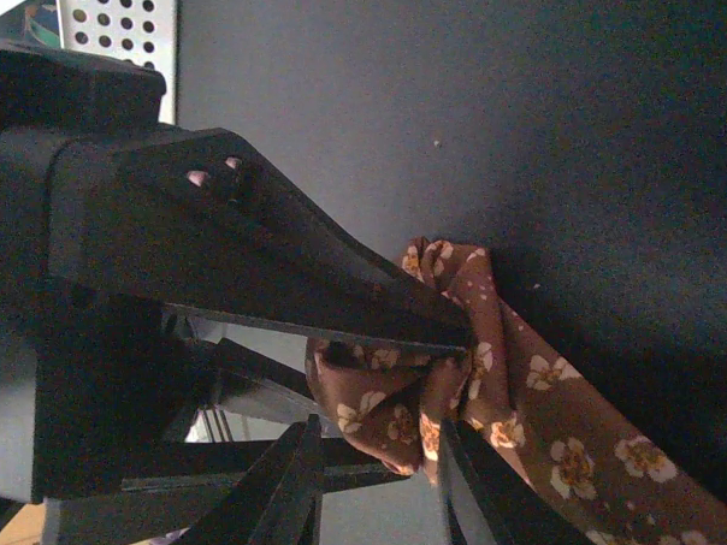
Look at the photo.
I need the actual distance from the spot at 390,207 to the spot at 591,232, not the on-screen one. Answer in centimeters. about 6.8 centimeters
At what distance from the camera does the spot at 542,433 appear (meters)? about 0.094 meters
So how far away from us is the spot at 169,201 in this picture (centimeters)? about 7.3 centimeters
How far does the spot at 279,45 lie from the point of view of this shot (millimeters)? about 211 millimeters
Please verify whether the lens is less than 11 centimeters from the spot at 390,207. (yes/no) no
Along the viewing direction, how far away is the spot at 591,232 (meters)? about 0.089 meters
